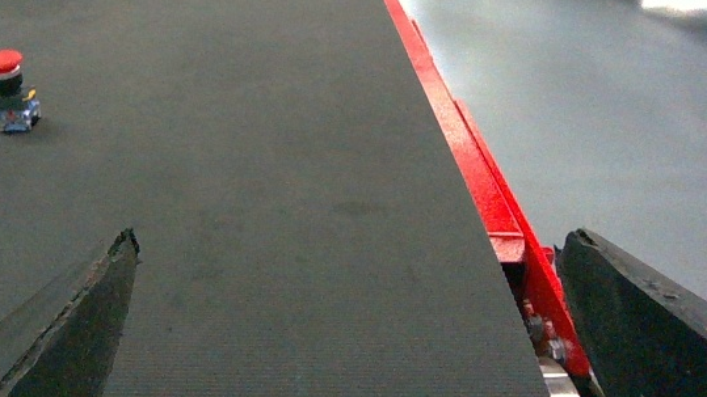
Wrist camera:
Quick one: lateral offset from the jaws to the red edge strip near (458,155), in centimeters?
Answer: 14.5 cm right
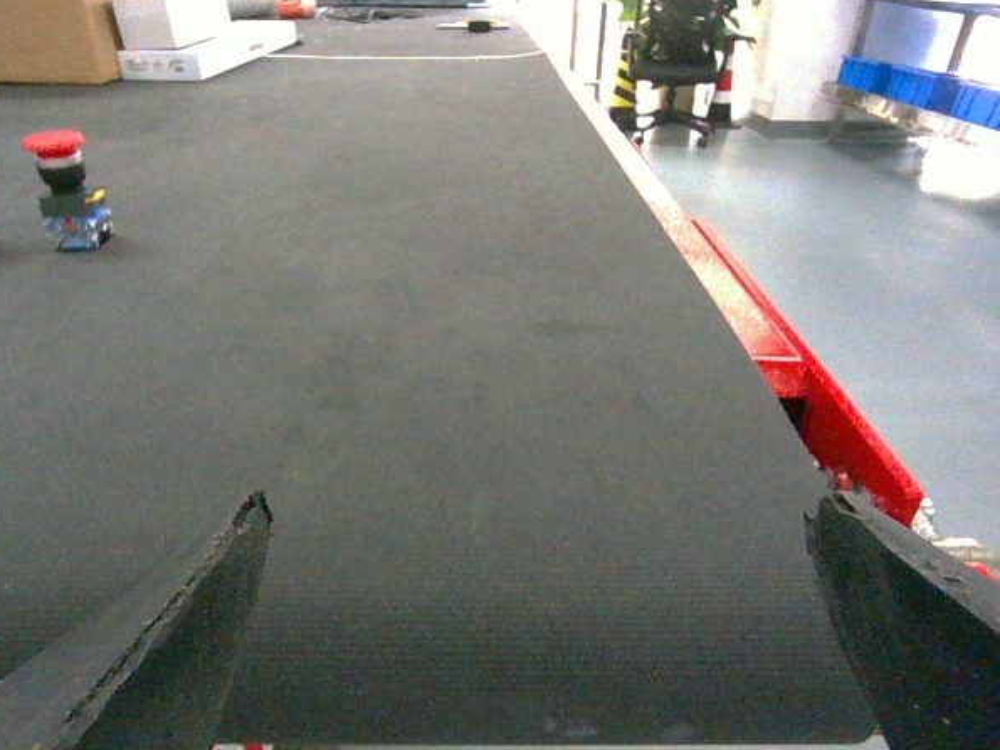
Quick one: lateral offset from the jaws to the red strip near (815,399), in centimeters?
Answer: 17.3 cm right
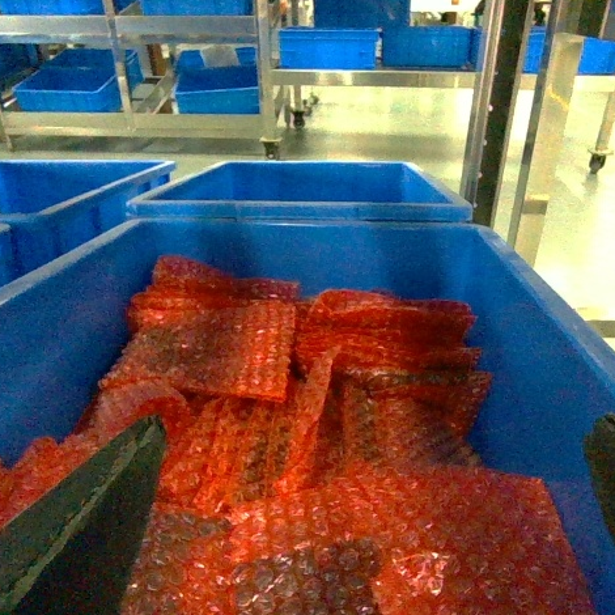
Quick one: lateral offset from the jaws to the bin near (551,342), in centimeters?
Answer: 11.7 cm right
